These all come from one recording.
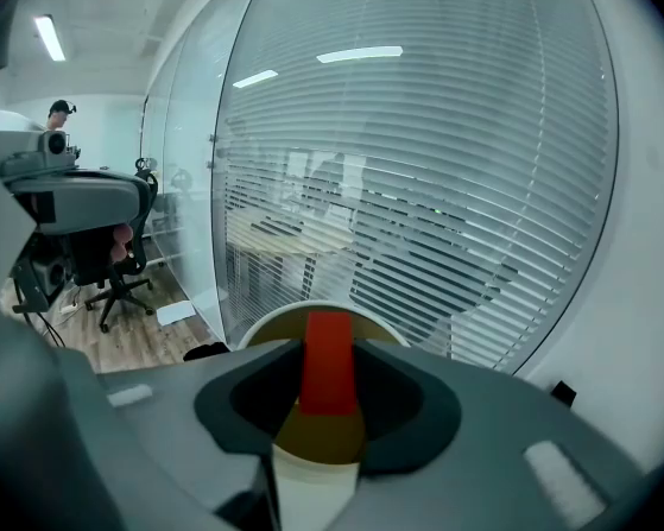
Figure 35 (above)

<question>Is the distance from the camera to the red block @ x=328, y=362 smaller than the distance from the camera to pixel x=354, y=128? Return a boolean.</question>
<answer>True</answer>
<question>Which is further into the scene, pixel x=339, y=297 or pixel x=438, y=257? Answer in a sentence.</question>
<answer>The more distant is pixel x=339, y=297.</answer>
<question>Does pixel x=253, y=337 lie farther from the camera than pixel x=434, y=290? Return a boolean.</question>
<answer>False</answer>
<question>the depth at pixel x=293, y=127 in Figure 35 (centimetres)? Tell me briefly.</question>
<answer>Depth: 36.1 cm.</answer>
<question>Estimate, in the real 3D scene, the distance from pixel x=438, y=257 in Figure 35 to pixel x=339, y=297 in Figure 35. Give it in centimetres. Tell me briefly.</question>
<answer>Approximately 24.6 cm.</answer>
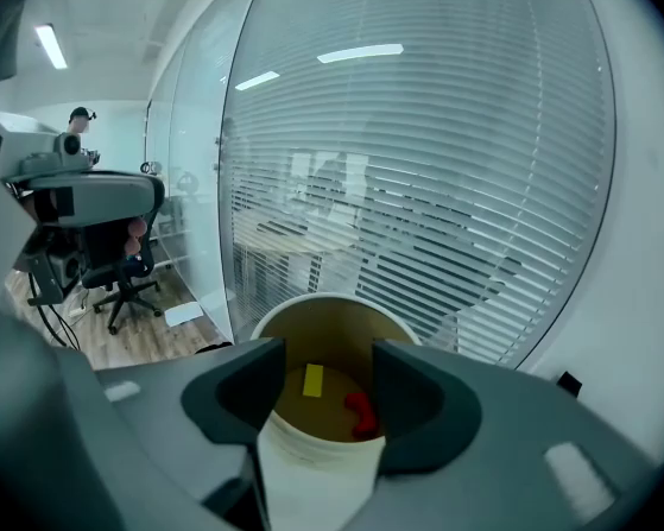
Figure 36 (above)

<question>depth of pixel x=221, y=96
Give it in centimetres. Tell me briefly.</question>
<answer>Roughly 45.6 cm from the viewpoint.</answer>
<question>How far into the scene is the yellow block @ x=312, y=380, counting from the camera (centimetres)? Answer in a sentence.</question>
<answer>It's about 26.0 cm away.</answer>
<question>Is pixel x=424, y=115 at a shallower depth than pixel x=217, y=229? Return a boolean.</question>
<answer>True</answer>
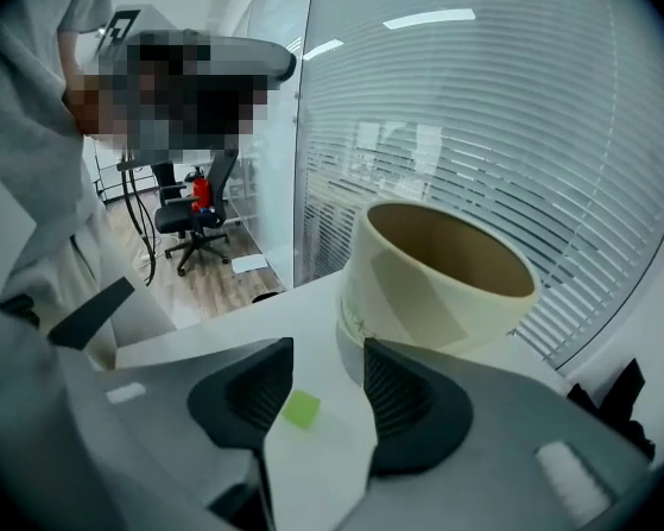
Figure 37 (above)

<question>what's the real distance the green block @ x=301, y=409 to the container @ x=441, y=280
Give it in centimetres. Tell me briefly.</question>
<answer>roughly 16.9 cm</answer>
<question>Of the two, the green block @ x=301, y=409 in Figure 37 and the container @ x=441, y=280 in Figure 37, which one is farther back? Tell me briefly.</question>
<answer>The green block, I'd say.</answer>
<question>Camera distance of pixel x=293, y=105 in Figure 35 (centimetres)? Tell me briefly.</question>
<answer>33.9 cm.</answer>
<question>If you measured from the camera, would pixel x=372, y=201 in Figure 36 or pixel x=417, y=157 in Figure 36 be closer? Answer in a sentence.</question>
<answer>The nearer one is pixel x=417, y=157 in Figure 36.</answer>
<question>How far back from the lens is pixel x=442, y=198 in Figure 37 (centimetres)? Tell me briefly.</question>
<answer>Looks like 34.5 cm.</answer>
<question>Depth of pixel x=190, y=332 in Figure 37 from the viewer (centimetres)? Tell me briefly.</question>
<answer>Roughly 21.3 cm.</answer>
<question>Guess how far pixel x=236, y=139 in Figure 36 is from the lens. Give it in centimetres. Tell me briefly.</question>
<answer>49.3 cm.</answer>
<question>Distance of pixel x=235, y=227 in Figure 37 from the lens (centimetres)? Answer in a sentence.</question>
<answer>I'd estimate 185.4 cm.</answer>
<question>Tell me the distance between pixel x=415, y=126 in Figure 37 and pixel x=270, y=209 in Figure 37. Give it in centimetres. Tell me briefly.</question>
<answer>Around 97.5 cm.</answer>
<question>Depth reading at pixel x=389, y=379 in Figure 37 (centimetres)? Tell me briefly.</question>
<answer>Close to 7.6 cm.</answer>
